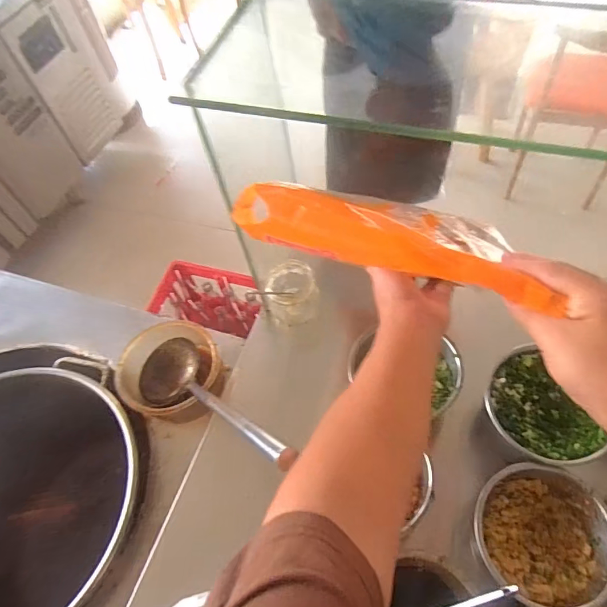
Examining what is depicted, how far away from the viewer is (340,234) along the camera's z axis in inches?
13.45

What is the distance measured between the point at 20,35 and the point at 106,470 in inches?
60.04

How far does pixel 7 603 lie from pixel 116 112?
1.895 m

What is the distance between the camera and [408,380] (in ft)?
1.240

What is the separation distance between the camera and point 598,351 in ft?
0.854

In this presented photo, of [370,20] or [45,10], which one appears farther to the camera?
[45,10]

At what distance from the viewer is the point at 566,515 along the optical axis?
0.513m

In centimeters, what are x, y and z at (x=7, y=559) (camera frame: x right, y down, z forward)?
(-52.8, 46.4, 81.1)

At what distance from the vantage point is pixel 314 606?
0.214m

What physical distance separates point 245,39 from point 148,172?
67.17 inches

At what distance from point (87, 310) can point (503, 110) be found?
1.847 m

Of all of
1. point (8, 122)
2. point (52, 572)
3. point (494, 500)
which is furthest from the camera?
point (8, 122)

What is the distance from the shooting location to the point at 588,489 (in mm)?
474

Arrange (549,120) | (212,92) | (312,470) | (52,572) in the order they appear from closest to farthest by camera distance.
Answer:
(312,470) → (212,92) → (52,572) → (549,120)

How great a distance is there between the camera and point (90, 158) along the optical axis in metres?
2.005

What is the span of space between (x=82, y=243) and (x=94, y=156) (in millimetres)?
379

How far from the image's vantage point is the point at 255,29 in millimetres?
549

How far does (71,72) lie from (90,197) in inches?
18.48

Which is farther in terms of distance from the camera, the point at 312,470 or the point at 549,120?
the point at 549,120

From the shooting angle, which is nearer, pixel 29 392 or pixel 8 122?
pixel 29 392

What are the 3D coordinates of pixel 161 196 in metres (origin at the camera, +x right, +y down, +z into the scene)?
(-0.627, -0.471, 2.075)

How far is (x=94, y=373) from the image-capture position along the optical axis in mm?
788

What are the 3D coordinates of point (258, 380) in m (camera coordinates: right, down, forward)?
(-0.074, 0.133, 0.752)
